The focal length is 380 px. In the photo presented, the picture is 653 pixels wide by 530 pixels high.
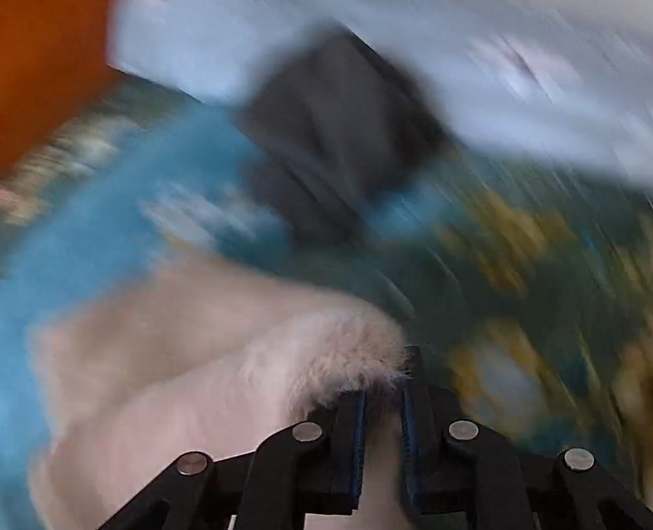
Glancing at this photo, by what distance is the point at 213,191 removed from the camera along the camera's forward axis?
0.482m

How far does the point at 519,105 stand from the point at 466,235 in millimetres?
220

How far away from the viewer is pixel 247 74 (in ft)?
2.152

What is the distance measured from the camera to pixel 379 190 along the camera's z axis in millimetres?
328

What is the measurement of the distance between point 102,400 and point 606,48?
3.289 ft

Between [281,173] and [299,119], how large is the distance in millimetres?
64

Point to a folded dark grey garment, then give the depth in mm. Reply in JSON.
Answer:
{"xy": [334, 123], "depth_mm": 362}

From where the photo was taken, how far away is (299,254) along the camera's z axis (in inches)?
14.38

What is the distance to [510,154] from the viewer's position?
408mm

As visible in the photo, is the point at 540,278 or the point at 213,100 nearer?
the point at 540,278

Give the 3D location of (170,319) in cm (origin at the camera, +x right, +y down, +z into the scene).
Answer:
(-11.7, 4.0, 26.3)

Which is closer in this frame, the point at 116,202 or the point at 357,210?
the point at 357,210

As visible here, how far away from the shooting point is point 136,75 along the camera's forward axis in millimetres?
967

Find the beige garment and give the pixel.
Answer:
[225,379]

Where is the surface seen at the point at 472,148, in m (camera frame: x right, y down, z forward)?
(0.180, -0.147, 0.431)

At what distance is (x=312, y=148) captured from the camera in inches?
14.30

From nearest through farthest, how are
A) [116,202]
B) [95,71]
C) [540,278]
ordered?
[540,278] < [116,202] < [95,71]

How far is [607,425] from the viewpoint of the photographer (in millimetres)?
189

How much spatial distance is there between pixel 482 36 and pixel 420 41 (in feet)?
0.436
